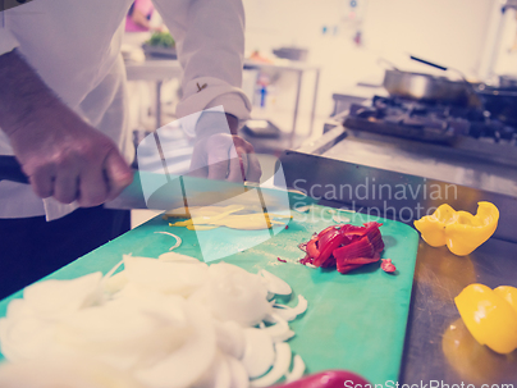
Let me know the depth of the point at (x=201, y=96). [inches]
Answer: The camera is 31.1 inches from the point at (x=201, y=96).
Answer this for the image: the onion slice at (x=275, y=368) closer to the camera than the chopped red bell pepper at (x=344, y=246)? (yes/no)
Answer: yes
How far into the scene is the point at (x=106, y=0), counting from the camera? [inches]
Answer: That's 27.5 inches.
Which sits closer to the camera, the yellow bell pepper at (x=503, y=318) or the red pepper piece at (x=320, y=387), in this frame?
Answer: The red pepper piece is nearer.
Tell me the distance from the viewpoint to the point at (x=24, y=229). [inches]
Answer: Roughly 30.4 inches from the viewpoint.
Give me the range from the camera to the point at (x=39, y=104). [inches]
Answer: About 20.8 inches.
